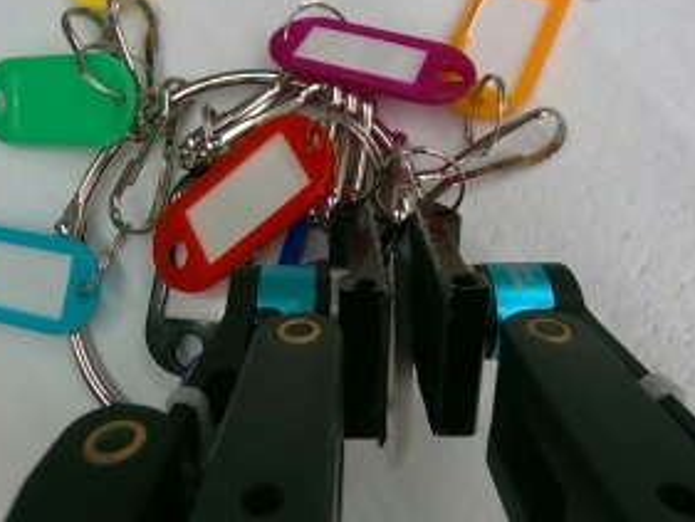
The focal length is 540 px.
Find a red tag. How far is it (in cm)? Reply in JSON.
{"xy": [263, 186], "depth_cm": 11.9}
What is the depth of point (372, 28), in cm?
12.5
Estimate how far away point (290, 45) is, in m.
0.13
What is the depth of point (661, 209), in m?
0.12
